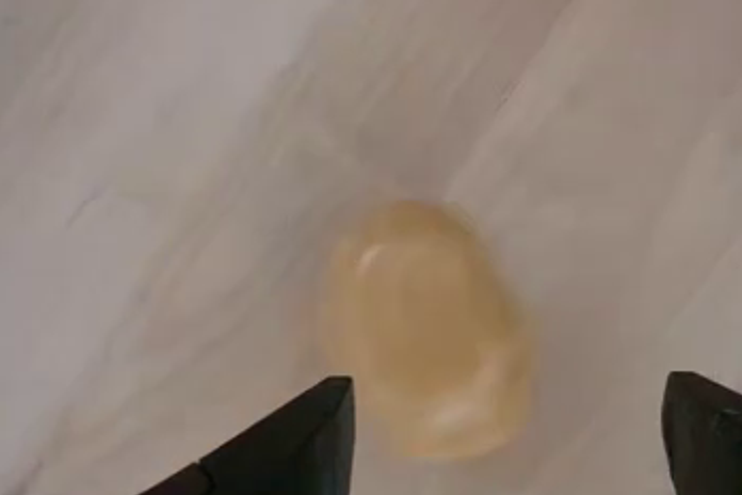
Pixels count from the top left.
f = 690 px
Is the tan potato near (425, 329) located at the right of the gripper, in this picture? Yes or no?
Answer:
no
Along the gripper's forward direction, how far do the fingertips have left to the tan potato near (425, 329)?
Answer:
3.2 cm
